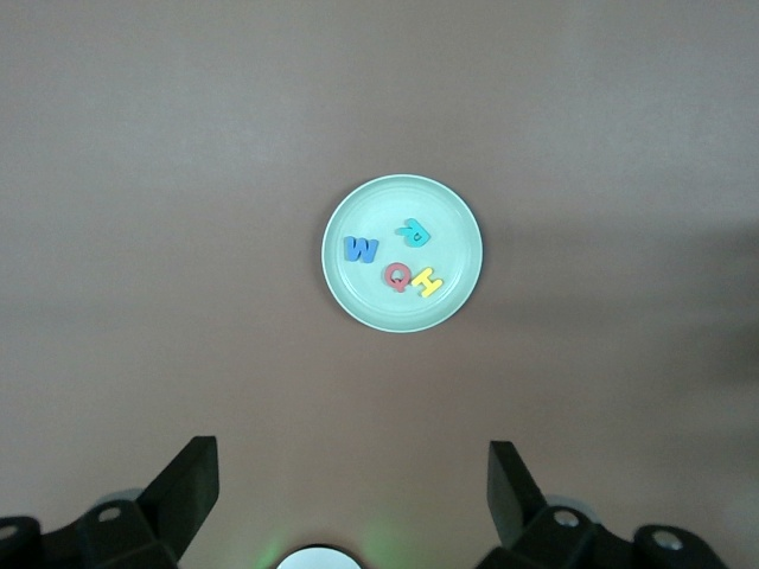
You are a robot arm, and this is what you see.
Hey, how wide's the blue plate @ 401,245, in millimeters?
Roughly 198 mm
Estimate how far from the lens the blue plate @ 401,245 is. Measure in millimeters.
Roughly 587 mm
